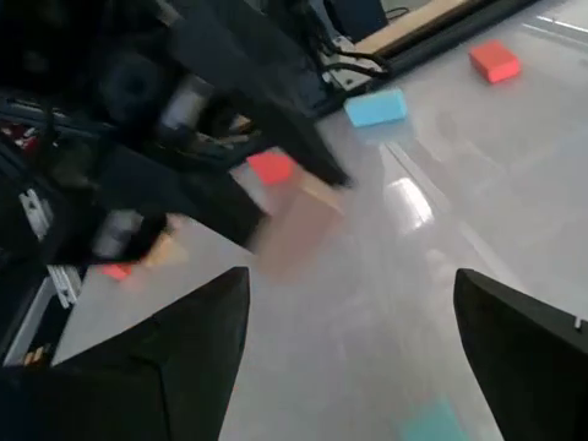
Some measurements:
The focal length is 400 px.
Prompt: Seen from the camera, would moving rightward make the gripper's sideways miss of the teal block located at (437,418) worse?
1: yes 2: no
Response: 2: no

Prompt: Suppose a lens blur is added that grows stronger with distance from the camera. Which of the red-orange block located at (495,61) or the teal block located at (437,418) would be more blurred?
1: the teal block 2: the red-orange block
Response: 2: the red-orange block

